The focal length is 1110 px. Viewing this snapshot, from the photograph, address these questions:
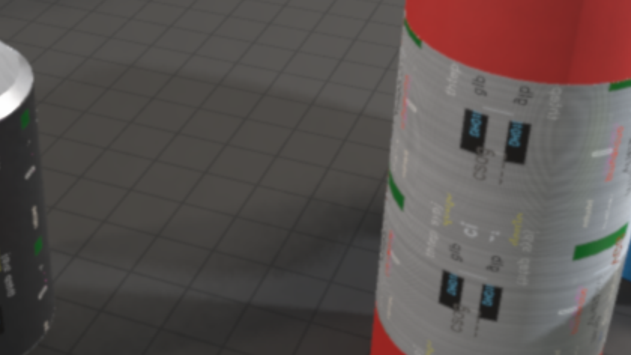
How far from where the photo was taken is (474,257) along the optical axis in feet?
1.08

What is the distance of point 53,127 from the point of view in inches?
21.30

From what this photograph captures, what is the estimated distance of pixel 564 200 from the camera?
31.5 centimetres

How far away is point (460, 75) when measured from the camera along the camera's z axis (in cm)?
30.2

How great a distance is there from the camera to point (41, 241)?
0.40 metres

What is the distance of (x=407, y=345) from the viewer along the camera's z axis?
1.194 ft
